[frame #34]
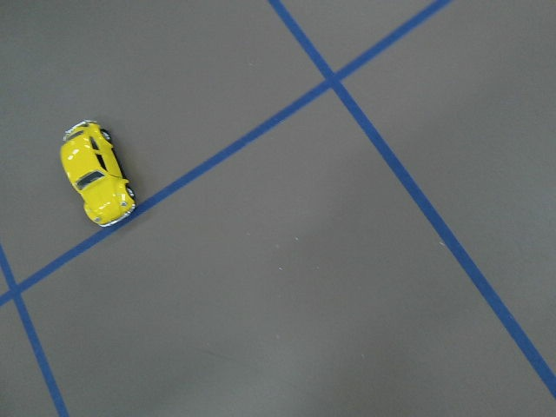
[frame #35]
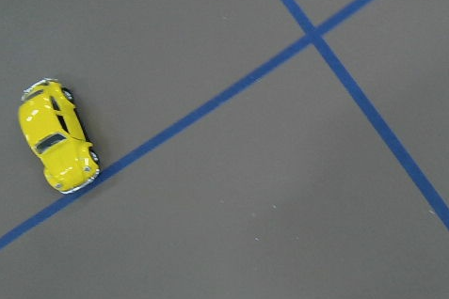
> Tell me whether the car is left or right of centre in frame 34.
Left.
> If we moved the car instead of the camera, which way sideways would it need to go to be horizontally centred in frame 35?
Right.
